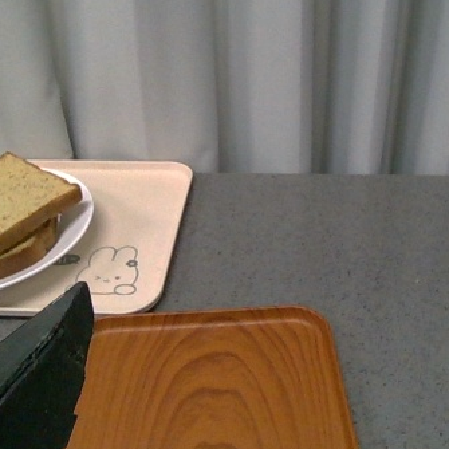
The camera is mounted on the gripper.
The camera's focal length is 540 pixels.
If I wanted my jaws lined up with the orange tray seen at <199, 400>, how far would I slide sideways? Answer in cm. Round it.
5 to the left
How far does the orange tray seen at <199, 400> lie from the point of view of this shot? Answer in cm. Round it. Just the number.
40
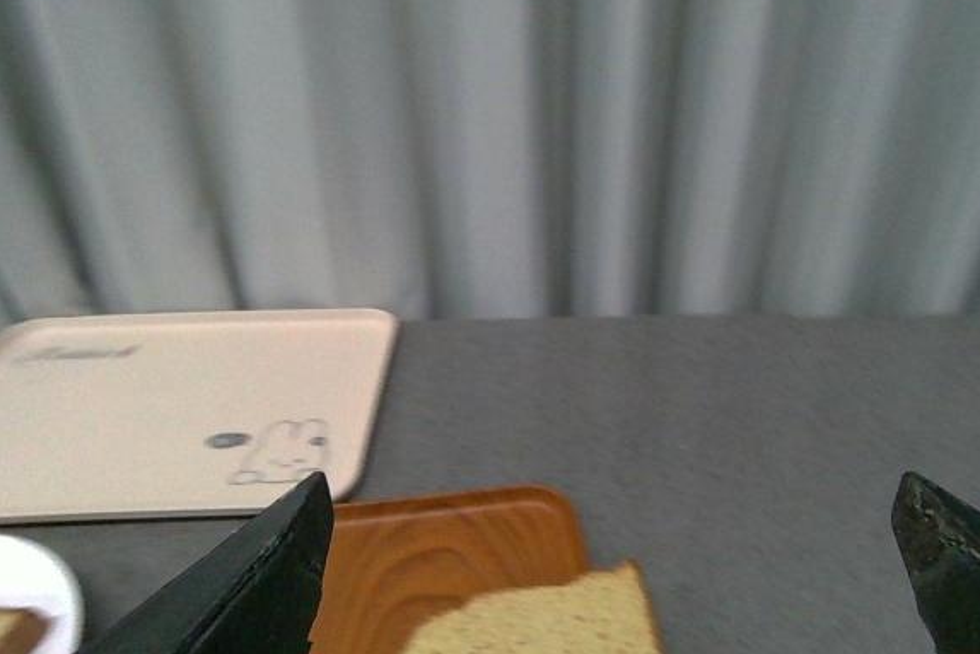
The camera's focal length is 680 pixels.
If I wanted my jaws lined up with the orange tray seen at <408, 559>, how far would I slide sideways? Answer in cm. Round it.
10 to the left
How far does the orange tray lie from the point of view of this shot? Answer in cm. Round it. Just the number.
44
